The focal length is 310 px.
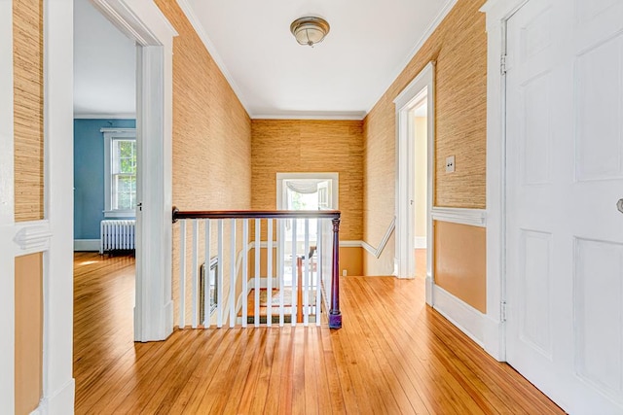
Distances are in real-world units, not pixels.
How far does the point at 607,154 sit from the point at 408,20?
2081 millimetres

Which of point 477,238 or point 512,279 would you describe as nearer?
point 512,279

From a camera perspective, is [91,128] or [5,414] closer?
[5,414]

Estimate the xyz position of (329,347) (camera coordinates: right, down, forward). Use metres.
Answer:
(0.12, 0.93, 2.07)

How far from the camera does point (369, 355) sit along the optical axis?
1.97 meters

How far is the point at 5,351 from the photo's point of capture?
3.41ft

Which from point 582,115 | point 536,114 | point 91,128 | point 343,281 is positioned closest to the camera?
point 582,115

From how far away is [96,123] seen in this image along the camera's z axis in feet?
21.1

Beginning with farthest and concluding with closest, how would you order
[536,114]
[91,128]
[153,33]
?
[91,128] → [153,33] → [536,114]

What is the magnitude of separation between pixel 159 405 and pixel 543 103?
2.42 meters

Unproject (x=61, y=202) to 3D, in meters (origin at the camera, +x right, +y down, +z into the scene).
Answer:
(-1.03, -0.02, 1.29)

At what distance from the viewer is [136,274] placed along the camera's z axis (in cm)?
213

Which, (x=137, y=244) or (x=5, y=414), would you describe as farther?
(x=137, y=244)

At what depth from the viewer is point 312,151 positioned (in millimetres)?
6016

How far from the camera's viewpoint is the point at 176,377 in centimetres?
171

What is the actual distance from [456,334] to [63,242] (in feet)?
7.98

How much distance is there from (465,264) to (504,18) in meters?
1.62

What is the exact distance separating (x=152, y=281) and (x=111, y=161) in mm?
5465

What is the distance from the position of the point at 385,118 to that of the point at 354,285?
241cm

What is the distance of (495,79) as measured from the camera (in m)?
1.94

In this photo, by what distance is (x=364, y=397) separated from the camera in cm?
154

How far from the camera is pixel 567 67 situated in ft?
4.79

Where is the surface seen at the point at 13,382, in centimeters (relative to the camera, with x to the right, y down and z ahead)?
(-102, 60, 107)
